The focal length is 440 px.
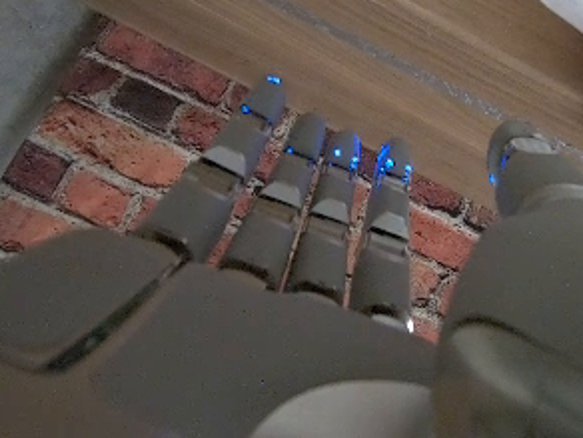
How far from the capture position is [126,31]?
685 millimetres

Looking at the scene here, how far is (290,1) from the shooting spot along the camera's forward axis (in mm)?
407

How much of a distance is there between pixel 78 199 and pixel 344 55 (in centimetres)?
41.0

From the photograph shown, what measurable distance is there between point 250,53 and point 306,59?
9.0 centimetres

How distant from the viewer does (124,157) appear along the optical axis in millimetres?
658

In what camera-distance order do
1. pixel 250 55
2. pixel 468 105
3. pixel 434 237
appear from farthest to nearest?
pixel 434 237
pixel 250 55
pixel 468 105

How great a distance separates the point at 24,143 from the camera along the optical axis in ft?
2.17

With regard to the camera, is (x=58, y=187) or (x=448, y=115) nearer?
(x=448, y=115)

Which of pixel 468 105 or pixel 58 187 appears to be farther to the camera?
pixel 58 187

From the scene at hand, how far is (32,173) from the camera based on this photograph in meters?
0.66

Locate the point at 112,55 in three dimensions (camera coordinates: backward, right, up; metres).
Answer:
(-0.680, -0.249, 0.219)

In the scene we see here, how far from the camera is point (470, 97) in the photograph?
401 millimetres

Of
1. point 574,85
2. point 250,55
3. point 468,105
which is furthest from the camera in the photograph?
point 250,55

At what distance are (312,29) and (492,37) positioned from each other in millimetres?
184

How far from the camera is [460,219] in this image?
0.65m

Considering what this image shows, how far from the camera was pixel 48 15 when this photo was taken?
66.1cm

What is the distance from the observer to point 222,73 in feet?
2.19

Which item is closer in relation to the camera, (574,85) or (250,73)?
(574,85)

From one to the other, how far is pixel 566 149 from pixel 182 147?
0.50m

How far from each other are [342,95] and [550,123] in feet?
0.81

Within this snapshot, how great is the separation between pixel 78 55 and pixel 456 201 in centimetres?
58.6

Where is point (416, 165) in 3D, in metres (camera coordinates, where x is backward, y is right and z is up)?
(-0.635, 0.187, 0.074)

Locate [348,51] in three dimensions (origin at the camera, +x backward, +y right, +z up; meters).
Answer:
(-0.439, 0.059, 0.158)
